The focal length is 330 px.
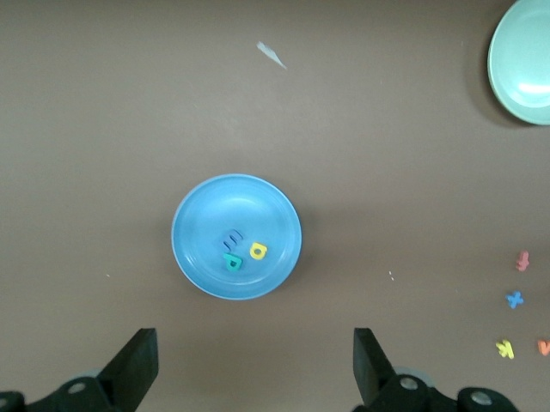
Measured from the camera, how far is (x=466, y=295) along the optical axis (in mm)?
572

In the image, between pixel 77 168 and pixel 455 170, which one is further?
pixel 455 170

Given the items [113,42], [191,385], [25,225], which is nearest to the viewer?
[113,42]

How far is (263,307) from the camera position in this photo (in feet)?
1.822

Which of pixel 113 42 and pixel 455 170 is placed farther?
pixel 455 170

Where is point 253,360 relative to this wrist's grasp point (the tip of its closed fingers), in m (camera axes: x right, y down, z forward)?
(-0.030, 0.196, 0.404)

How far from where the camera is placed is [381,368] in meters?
0.115

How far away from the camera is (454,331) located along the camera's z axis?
1.908 ft

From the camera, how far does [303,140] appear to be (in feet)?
1.698

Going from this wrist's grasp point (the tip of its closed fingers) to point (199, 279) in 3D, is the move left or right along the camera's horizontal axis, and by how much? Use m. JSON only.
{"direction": "left", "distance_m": 0.112}

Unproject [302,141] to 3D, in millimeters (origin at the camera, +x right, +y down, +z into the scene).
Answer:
(39, -107, 518)

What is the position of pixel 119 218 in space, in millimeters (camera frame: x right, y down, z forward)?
(-247, 14, 520)

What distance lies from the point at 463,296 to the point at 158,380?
1.786ft

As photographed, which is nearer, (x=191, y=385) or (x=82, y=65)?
(x=82, y=65)

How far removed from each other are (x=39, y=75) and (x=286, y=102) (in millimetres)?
364

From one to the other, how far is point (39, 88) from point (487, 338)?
0.837m

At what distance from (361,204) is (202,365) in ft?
1.249

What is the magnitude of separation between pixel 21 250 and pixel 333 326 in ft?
1.696

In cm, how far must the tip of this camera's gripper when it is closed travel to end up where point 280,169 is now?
38.0

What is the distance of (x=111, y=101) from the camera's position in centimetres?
49.3

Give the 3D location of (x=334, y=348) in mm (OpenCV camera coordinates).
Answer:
(99, 241, 574)

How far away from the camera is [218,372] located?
56.8 centimetres

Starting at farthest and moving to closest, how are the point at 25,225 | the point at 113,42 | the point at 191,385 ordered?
the point at 191,385 > the point at 25,225 > the point at 113,42

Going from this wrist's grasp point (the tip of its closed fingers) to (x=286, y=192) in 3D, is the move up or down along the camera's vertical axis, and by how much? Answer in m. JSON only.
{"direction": "up", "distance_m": 0.089}

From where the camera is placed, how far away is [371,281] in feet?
1.832

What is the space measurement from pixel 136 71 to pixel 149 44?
45 millimetres

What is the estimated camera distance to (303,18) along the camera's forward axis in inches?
19.29
